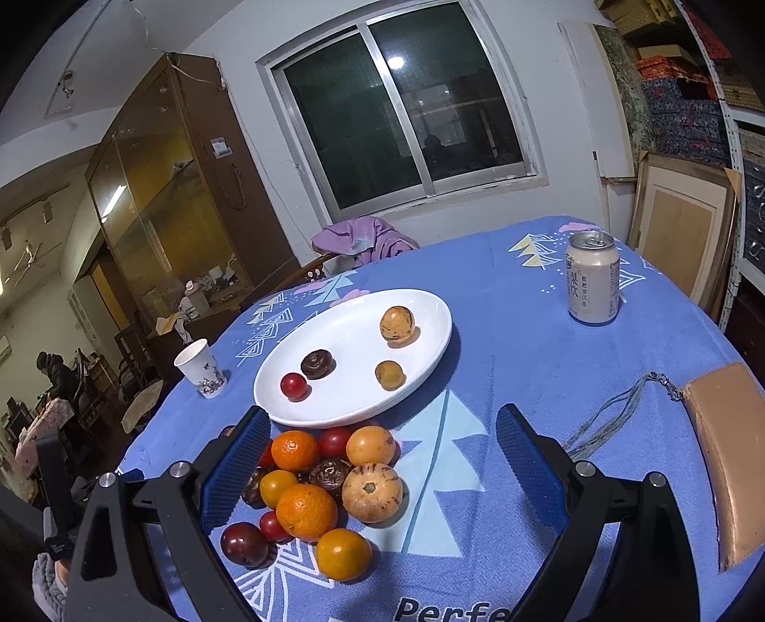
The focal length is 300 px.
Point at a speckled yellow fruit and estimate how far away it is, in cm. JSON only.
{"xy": [396, 326], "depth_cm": 34.0}
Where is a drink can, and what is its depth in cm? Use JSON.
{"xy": [593, 284], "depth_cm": 24.4}
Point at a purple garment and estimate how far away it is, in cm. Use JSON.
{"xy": [363, 238], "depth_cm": 116.6}
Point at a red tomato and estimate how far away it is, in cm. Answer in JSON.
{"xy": [293, 385], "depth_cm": 32.4}
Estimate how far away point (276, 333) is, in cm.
55.0
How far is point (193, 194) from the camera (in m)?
1.091
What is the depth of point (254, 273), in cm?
128.8
